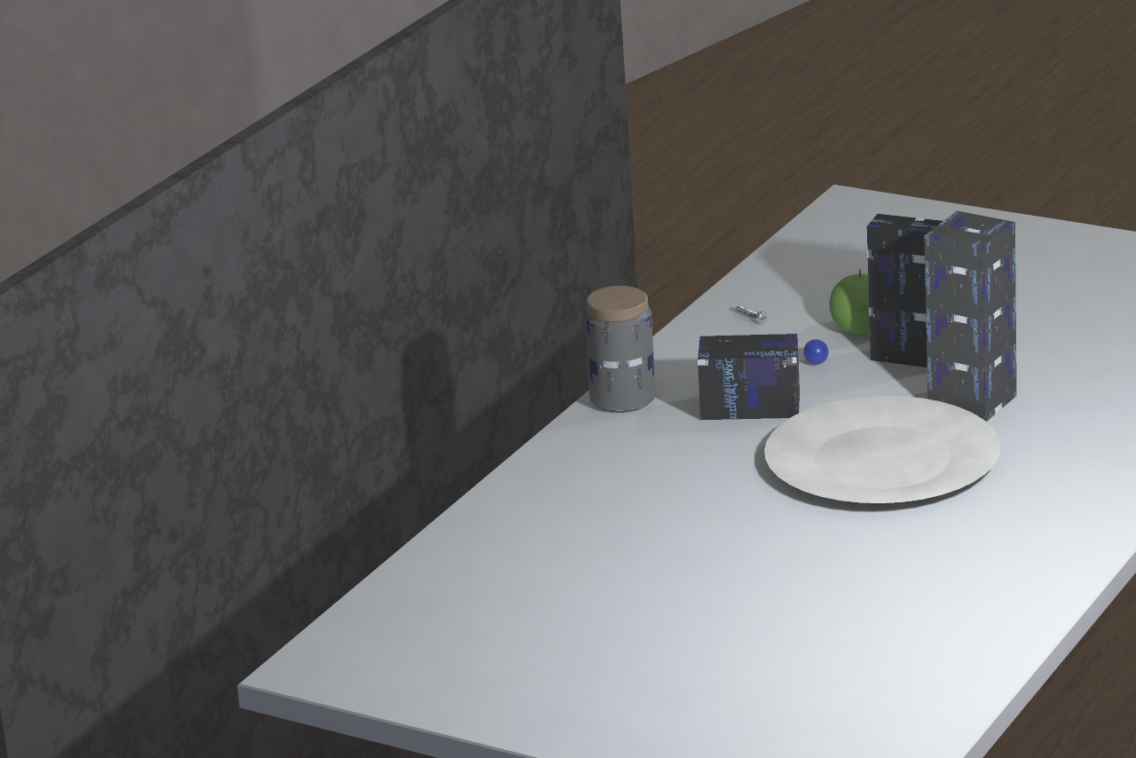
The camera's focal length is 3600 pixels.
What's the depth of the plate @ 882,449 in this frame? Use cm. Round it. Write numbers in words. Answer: four hundred six centimetres
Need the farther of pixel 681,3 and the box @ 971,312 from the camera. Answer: pixel 681,3
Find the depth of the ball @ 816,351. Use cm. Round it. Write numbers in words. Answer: four hundred twenty-six centimetres
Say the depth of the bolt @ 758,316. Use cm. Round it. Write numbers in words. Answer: four hundred thirty-eight centimetres
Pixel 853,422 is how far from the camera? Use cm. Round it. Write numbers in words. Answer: four hundred twelve centimetres
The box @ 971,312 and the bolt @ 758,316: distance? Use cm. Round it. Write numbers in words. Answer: thirty-nine centimetres
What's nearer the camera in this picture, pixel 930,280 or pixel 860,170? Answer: pixel 930,280
